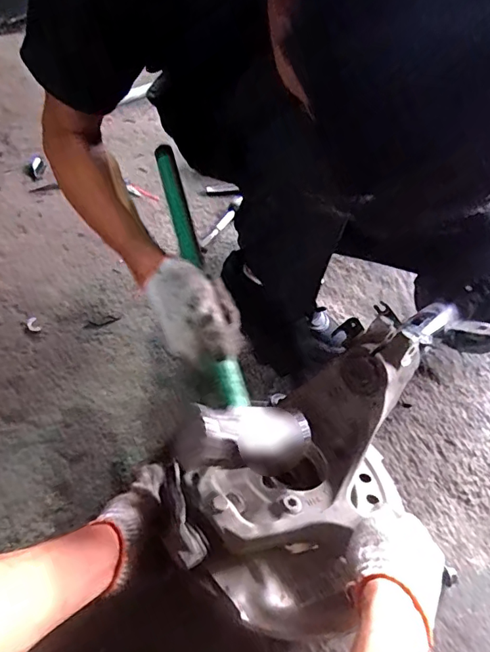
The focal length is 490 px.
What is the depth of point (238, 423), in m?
0.464
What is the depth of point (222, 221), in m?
0.953
